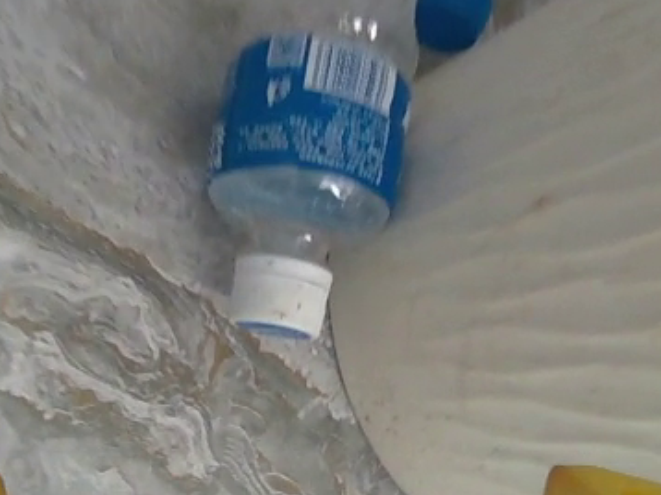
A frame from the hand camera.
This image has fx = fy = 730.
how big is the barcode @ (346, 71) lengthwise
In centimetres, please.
3.0 centimetres

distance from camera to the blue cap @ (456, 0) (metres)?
0.290 metres

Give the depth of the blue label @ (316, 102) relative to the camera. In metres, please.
0.216 metres

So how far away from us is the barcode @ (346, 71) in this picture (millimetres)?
220 millimetres

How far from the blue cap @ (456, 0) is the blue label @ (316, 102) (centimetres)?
11.1 centimetres

